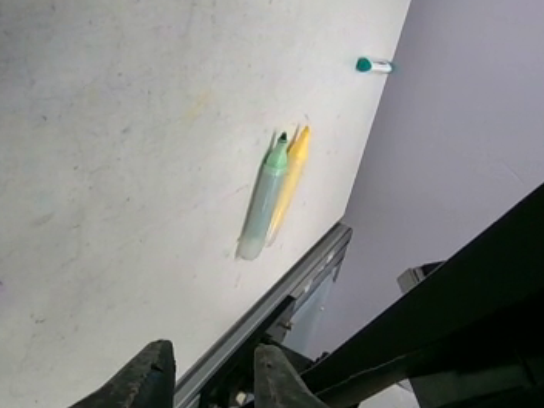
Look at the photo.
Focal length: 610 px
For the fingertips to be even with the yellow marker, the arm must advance 308 millimeters.
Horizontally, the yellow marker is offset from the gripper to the right.
